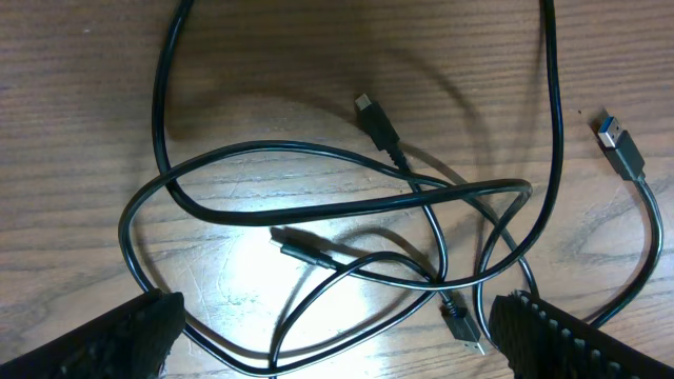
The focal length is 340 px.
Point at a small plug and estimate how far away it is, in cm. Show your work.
Position in the image: (457, 317)
Edges: (451, 330), (472, 317)
Size in the image = √((472 − 451)² + (330 − 317)²) = 25 px
Real size ≈ 1.5 cm
Distance from the camera = focal length × real size ÷ size in the image = 340 × 1.5 ÷ 25 = 20.4 cm
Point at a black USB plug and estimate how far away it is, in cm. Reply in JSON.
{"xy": [618, 147], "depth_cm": 18.2}
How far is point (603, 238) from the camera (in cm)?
20.7
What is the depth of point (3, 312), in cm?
15.4
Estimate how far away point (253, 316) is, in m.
0.177
